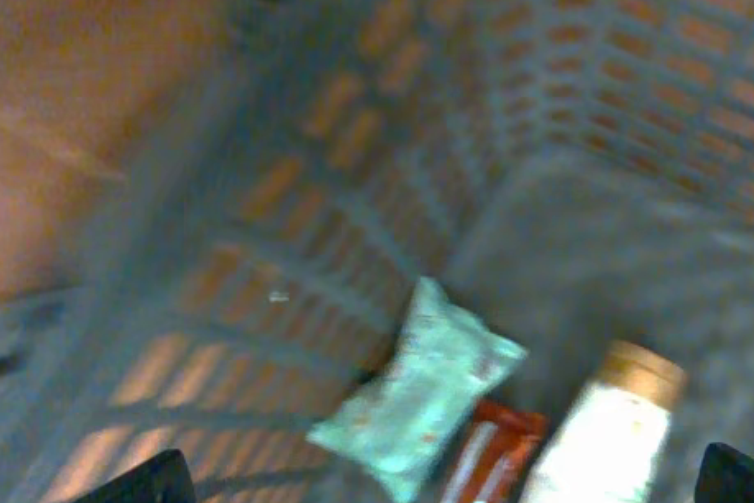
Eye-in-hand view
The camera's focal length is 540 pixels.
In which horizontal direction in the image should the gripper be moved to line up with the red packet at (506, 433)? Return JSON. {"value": "right"}
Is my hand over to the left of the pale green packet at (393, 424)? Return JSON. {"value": false}
